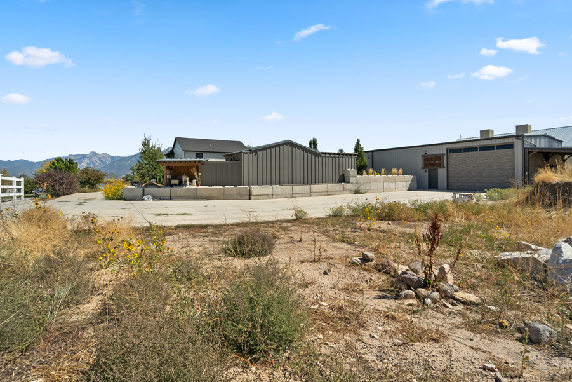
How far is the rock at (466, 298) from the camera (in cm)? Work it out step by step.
Opposite edges: (453, 294), (481, 302)
Physical size ≈ 35.0 cm
Size in the image = √((481 - 453)² + (302 - 294)²) = 29 px
Focal length ≈ 250 px
Distance from the camera = focal length × physical size / size in the image = 250 × 35.0 / 29 = 301.7 cm
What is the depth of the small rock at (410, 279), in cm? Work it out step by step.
Opposite edges: (399, 273), (424, 286)
Physical size ≈ 35.0 cm
Size in the image = √((424 - 399)² + (286 - 273)²) = 28 px
Distance from the camera = focal length × physical size / size in the image = 250 × 35.0 / 28 = 312.5 cm
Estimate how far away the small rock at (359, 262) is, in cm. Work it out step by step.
Opposite edges: (350, 259), (370, 262)
Physical size ≈ 34.7 cm
Size in the image = √((370 - 350)² + (262 - 259)²) = 20 px
Distance from the camera = focal length × physical size / size in the image = 250 × 34.7 / 20 = 433.8 cm
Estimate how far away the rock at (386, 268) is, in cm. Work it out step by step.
Opposite edges: (375, 267), (395, 267)
Physical size ≈ 29.3 cm
Size in the image = 395 - 375 = 20 px
Distance from the camera = focal length × physical size / size in the image = 250 × 29.3 / 20 = 366.2 cm
